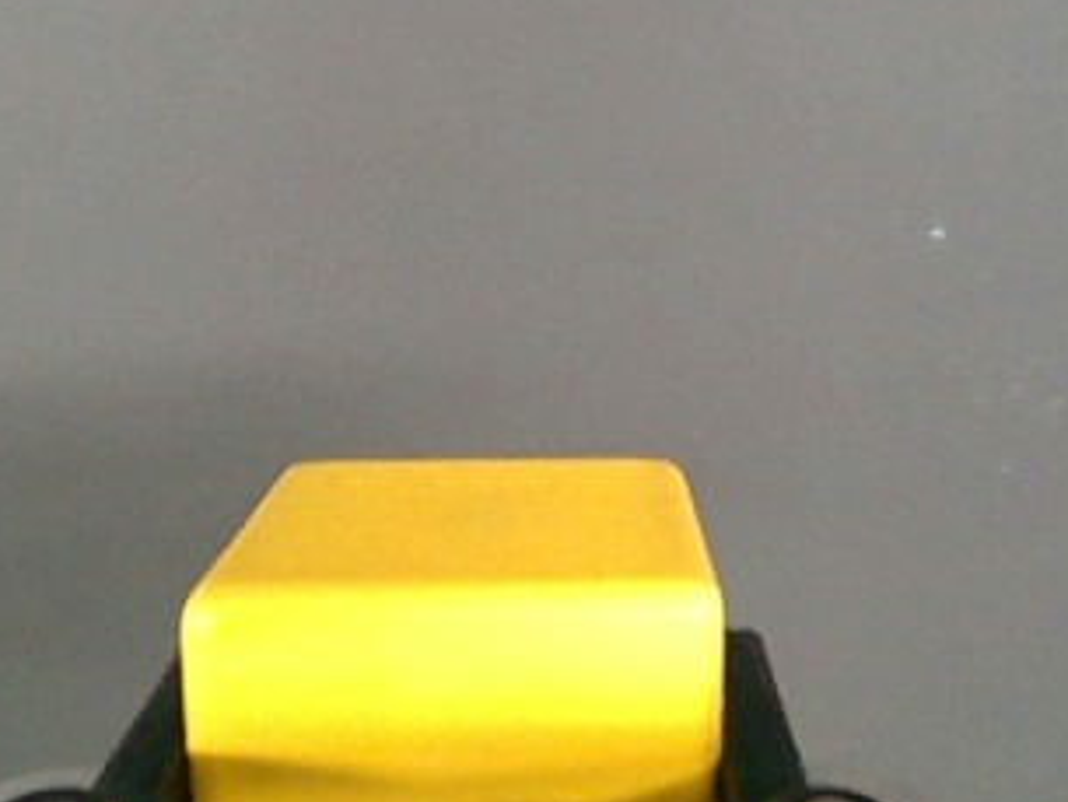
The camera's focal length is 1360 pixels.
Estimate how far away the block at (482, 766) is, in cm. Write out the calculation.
Actual size ≈ 4.7 cm
Edge pixels: (190, 766), (719, 766)
Apparent size = 719 − 190 = 529 px
Distance from the camera = focal length × actual size ÷ apparent size = 1360 × 4.7 ÷ 529 = 12.1 cm
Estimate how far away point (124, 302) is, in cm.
54.1
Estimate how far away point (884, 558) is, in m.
0.558
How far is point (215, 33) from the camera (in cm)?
51.6
